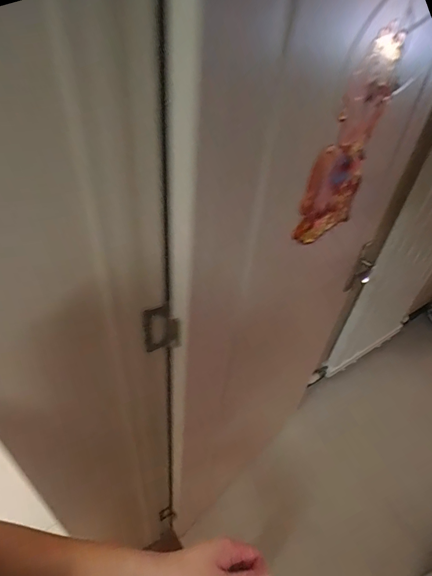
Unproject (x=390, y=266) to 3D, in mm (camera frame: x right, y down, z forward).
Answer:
(691, -86, 1328)

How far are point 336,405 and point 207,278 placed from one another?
1.946 metres

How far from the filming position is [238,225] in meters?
0.483

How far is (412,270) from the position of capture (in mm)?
1404

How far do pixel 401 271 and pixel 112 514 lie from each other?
1300 mm

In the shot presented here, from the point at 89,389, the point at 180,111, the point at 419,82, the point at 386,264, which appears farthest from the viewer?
the point at 386,264

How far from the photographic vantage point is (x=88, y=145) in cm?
27.0

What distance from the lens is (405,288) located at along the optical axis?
1.465 meters

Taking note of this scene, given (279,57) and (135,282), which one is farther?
(135,282)

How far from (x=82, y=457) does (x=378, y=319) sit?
54.12 inches

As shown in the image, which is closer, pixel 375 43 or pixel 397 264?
pixel 375 43

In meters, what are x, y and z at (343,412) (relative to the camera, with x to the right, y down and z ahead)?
(0.810, 0.791, 2.133)

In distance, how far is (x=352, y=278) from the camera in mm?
1049

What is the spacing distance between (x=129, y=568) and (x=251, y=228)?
0.437 m

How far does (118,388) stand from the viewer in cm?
60.9

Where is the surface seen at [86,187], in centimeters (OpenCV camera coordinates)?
(-12.3, -9.6, 32.0)

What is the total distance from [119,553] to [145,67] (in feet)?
1.658

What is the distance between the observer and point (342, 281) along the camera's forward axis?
1033mm

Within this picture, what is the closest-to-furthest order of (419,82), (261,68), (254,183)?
(261,68) → (254,183) → (419,82)

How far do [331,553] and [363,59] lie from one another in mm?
1833

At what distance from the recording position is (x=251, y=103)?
372 mm

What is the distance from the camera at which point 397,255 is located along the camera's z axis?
129.0cm

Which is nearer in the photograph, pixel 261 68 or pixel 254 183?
pixel 261 68
